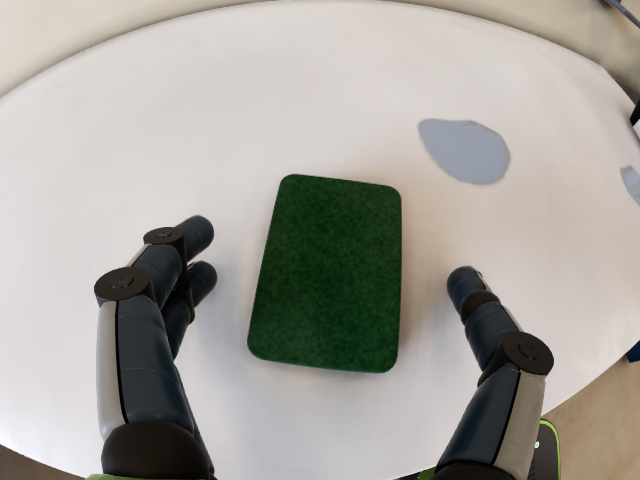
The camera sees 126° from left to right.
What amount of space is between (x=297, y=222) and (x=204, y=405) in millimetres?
108

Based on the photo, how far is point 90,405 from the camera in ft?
0.388

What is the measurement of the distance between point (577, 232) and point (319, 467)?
0.861 feet

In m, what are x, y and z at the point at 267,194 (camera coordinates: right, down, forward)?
(-0.034, -0.029, 0.183)

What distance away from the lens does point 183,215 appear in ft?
0.573

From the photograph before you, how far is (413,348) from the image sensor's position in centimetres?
14.5

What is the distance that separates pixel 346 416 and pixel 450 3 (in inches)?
23.54

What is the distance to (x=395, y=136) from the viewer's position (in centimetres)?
21.0

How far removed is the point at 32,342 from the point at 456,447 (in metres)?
0.254

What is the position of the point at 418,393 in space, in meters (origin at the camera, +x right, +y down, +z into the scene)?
(0.053, 0.082, 0.135)

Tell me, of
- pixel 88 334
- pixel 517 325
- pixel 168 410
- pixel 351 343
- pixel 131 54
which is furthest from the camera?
pixel 131 54

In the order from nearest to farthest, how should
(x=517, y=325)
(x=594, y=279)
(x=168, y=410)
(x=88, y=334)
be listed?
1. (x=168, y=410)
2. (x=517, y=325)
3. (x=88, y=334)
4. (x=594, y=279)

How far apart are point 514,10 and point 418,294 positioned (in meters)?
0.609

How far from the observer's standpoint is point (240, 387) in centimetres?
13.4

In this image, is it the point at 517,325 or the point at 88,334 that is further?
the point at 88,334

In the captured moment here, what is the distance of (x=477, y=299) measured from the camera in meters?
0.100

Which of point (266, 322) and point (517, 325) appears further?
point (266, 322)

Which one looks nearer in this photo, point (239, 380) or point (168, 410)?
point (168, 410)

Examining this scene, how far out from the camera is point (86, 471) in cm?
9.8

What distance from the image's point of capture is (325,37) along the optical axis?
27.9 cm

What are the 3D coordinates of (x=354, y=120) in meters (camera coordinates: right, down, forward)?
(0.027, -0.094, 0.215)

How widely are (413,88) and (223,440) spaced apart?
0.308m

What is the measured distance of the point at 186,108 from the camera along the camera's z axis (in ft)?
0.721
